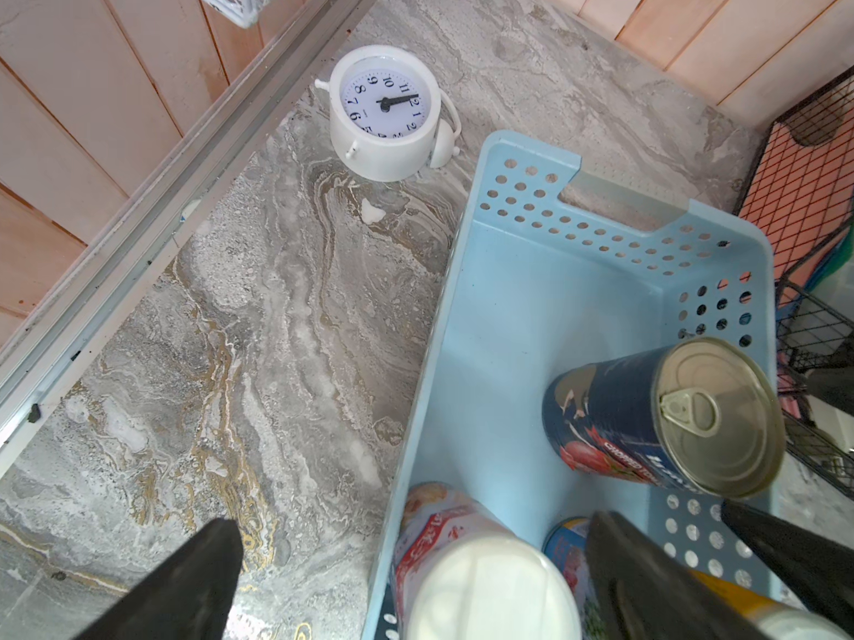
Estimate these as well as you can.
<question>How far away from the fingertips is the can at (x=666, y=417)? Report lengths in millimeters.</question>
<answer>The gap between the jaw tips and the can at (x=666, y=417) is about 140 millimeters.</answer>
<question>What is the Euclidean distance from the gripper fingertips to the white alarm clock? Report lengths in millimeters.</question>
<answer>The distance separating the white alarm clock from the fingertips is 259 millimeters.</answer>
<question>Would the basket at (x=568, y=289) remain out ahead of the end effector after it moves 100 millimeters forward?</question>
<answer>Yep.</answer>
<question>Check: the basket at (x=568, y=289) lies to the left of the end effector?</question>
<answer>Nope.</answer>
